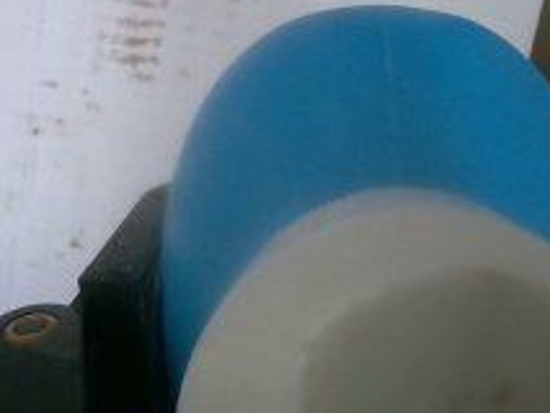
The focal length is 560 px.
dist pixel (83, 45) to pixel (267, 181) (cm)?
31.0cm
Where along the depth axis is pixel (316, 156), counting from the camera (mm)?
80mm
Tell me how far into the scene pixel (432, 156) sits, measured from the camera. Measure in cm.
7.7cm
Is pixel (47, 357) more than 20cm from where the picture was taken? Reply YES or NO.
NO
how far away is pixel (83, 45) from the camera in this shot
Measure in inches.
13.8in
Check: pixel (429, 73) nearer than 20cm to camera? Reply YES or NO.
YES
